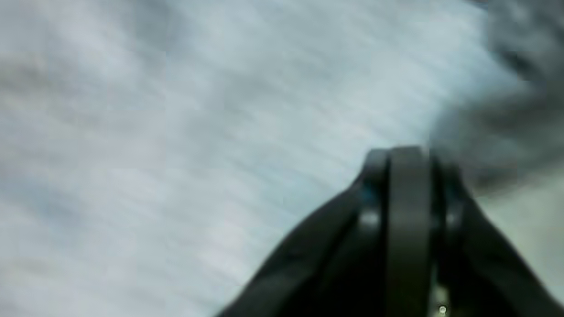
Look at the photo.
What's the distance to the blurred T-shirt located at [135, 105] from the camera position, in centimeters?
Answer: Roughly 17.4 cm.
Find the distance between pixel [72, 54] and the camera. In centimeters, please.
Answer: Roughly 17.9 cm.
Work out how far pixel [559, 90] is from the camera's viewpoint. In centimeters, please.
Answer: Roughly 14.9 cm.
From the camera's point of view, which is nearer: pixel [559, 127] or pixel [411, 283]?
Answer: Pixel [411, 283].
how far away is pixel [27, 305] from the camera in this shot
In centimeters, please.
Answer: Roughly 17.5 cm.
